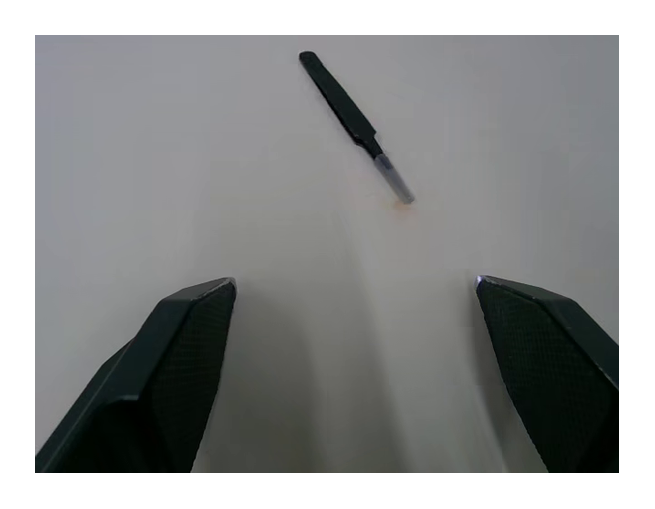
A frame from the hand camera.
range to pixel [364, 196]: 119 mm
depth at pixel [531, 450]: 85 mm
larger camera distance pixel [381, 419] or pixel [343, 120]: pixel [343, 120]
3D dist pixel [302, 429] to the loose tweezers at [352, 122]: 100 mm
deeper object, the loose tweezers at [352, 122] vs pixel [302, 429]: the loose tweezers at [352, 122]
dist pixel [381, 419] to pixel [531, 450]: 36 mm
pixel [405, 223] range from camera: 115 mm
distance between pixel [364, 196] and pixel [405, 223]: 16 mm
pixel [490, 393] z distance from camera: 92 mm
